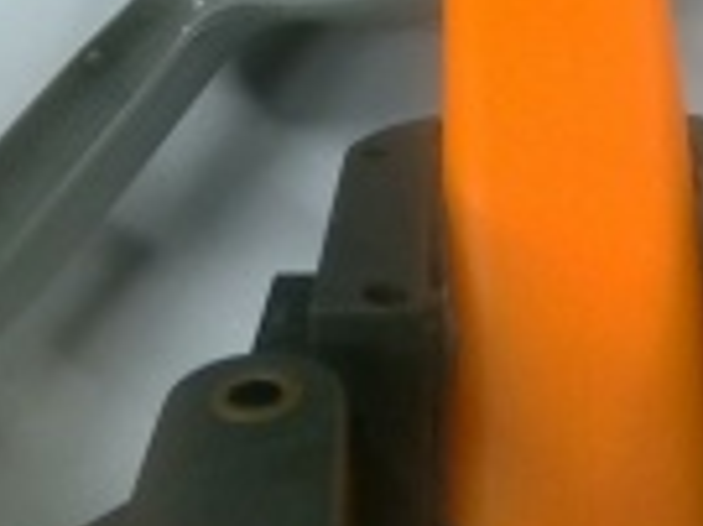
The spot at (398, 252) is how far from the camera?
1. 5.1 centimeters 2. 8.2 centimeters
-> 2.
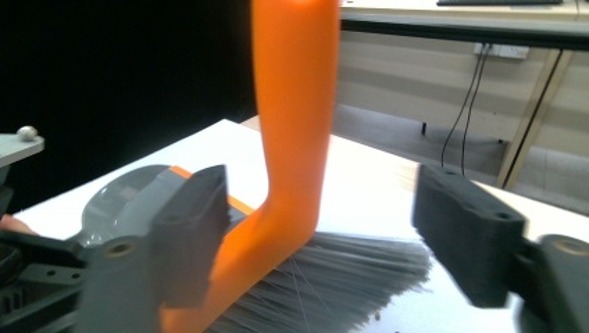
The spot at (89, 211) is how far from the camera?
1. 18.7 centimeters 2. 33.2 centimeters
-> 2.
